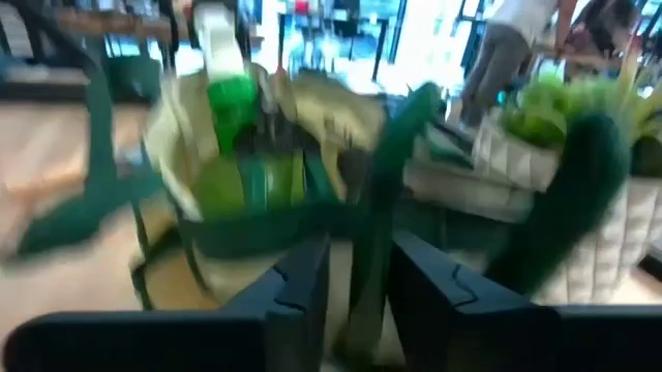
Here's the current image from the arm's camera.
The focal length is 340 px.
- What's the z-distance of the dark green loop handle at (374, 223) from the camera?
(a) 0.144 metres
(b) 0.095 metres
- b
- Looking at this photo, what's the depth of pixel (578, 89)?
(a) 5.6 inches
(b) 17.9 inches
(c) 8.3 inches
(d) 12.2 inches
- c
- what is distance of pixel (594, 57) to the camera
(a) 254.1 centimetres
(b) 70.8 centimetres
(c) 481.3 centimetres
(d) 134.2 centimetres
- a
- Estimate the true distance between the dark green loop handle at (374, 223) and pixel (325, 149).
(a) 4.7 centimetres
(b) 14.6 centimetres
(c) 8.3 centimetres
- c
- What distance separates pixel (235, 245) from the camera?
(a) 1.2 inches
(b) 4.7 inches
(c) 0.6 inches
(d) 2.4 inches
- b
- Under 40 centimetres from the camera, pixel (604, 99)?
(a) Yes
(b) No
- a
